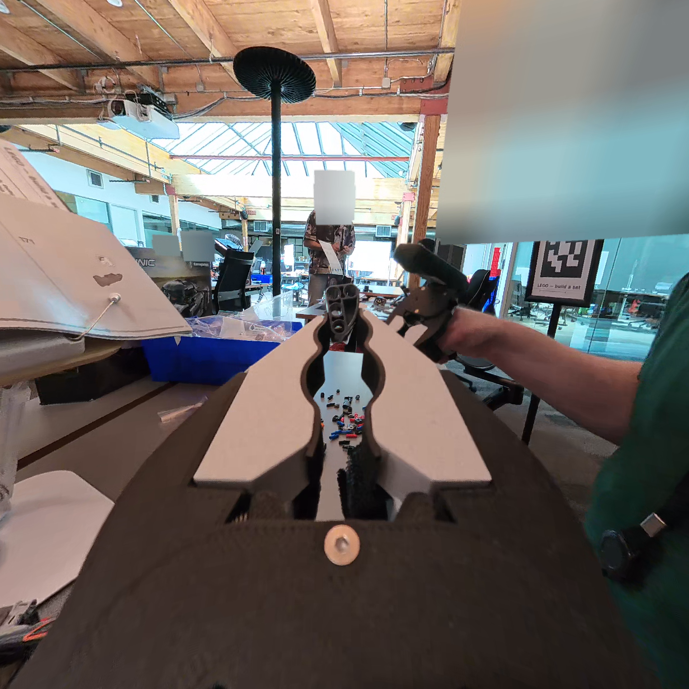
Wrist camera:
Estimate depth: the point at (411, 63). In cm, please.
354.4 cm
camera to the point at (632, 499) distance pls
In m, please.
0.247 m
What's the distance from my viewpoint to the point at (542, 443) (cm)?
181.6 cm
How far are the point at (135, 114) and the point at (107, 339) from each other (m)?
4.929 m
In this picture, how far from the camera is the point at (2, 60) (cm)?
388.9 cm
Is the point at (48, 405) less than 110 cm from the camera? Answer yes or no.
yes
